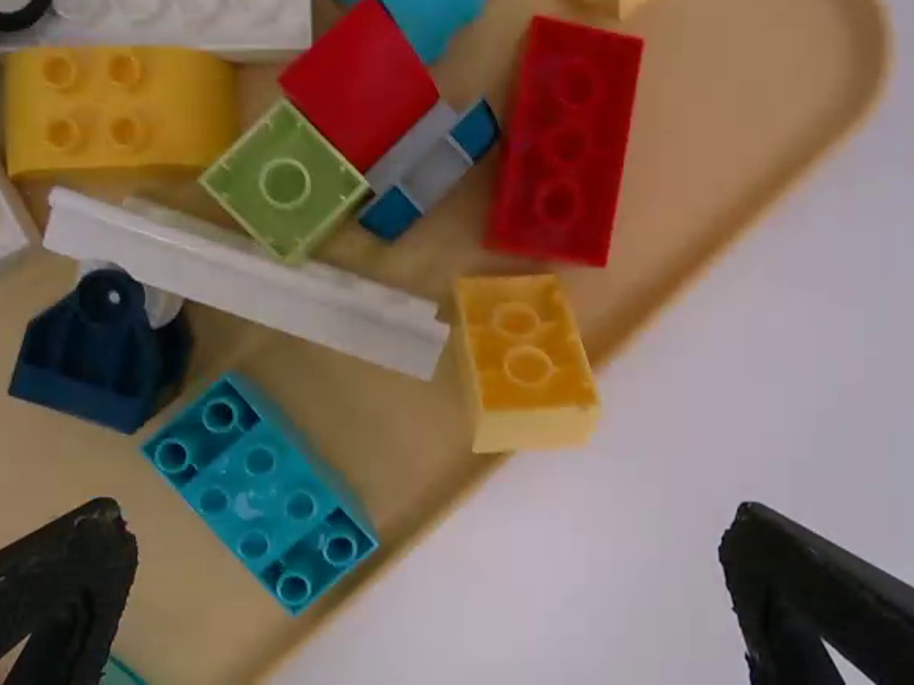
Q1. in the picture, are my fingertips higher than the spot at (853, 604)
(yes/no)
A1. Yes.

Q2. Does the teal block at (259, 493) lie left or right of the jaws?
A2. Left.

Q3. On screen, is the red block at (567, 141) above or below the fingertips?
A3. Above.

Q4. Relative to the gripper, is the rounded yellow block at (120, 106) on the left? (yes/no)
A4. Yes.

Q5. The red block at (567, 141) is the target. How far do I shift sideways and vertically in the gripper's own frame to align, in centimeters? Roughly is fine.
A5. 4cm to the right; 4cm up.

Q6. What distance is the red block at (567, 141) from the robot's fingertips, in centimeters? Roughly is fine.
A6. 12cm.

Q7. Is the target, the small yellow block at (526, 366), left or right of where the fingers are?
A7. Right.

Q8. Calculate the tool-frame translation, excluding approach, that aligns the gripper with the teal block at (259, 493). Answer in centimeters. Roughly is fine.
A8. 4cm to the left; 4cm down.

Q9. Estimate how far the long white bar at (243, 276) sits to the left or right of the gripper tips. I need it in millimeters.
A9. 42mm to the left.

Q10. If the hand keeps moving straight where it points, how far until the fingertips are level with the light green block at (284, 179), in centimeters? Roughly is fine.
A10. 9cm.

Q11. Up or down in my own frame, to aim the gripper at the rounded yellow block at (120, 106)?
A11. Up.

